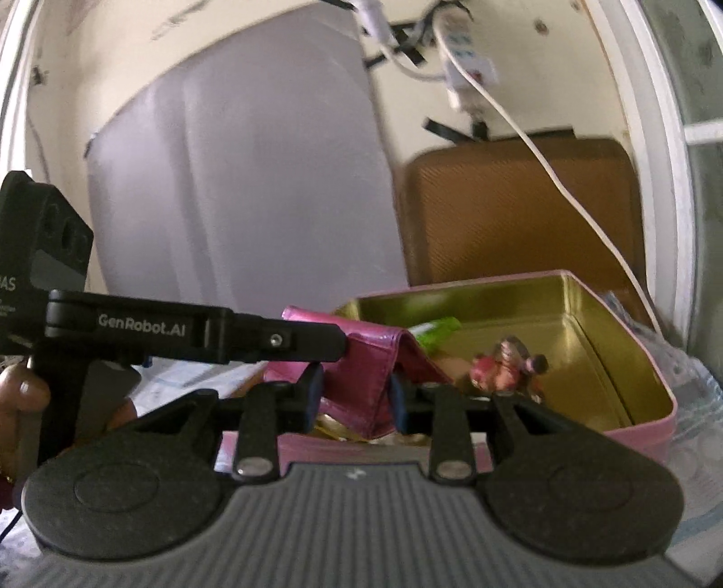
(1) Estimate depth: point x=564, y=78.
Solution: About 13.3 in from the camera.
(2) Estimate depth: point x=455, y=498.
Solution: About 1.9 in from the camera.
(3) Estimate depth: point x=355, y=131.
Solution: About 17.9 in from the camera.
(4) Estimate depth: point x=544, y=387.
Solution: About 9.9 in from the camera.
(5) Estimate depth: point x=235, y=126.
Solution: About 20.1 in from the camera.
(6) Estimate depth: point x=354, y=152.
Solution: About 18.3 in from the camera.
